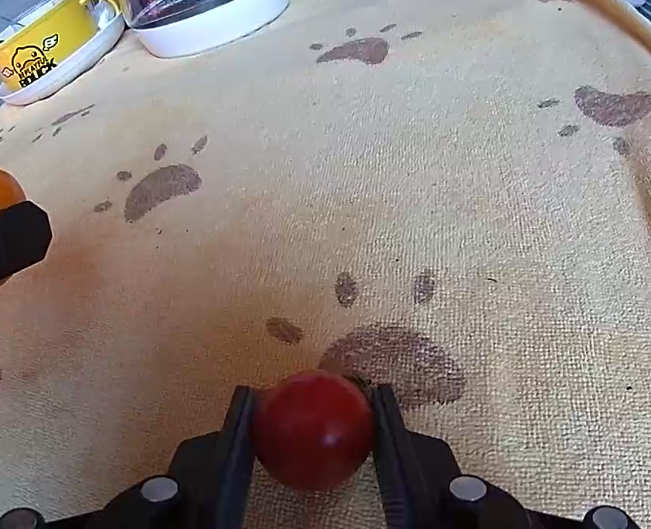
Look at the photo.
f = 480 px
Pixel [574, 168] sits 0.173 m from the camera.
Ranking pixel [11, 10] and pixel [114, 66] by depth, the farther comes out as pixel [11, 10].
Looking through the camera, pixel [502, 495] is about 0.072 m away.
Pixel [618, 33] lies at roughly 0.243 m from the camera.
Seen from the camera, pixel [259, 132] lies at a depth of 0.241 m.
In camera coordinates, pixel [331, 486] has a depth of 0.106 m.
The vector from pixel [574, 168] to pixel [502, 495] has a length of 0.146 m.
